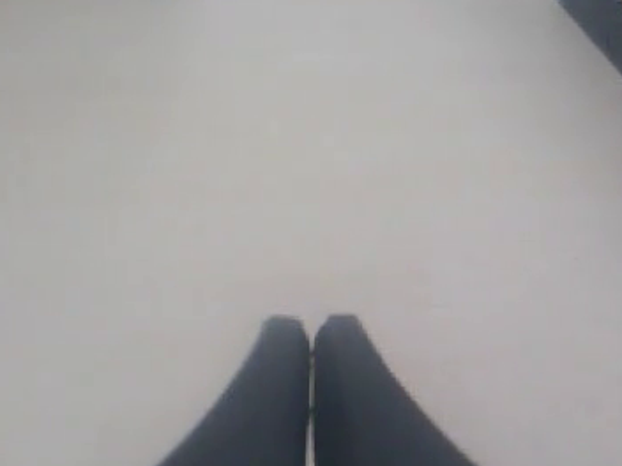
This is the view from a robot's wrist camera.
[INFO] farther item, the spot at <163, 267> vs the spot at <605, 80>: The spot at <605, 80>
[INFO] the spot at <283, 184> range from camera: 41 cm
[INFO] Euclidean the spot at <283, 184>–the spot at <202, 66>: 13 cm
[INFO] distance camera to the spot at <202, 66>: 51 cm
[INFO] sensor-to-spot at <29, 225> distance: 40 cm
